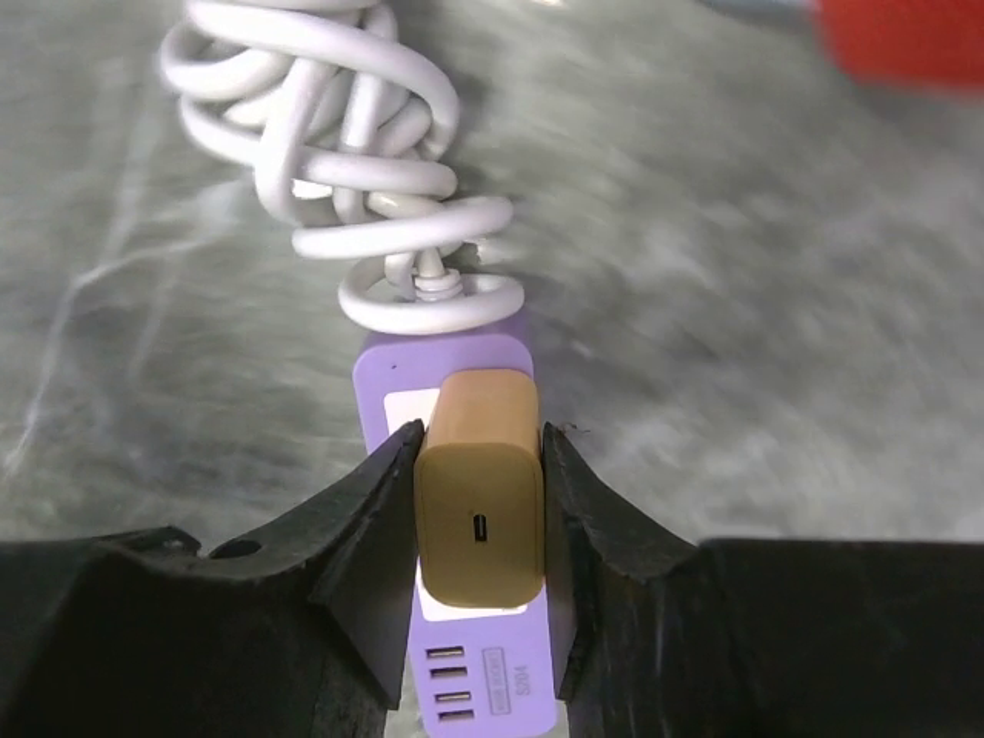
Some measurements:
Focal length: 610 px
Measured across, the tan plug comes to 2.1 centimetres.
At full length, the tan plug measures close to 5.6 centimetres.
